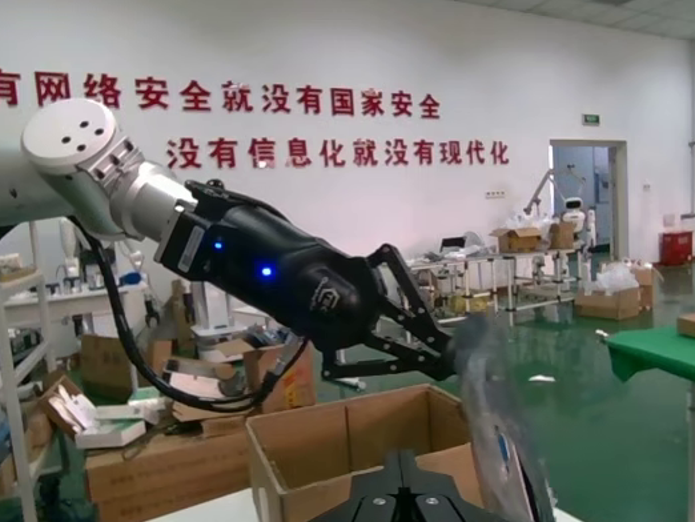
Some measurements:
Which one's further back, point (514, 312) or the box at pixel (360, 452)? point (514, 312)
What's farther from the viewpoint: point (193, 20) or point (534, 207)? point (534, 207)
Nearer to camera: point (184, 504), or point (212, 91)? point (184, 504)
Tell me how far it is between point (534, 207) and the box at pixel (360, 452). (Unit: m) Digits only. 6.18
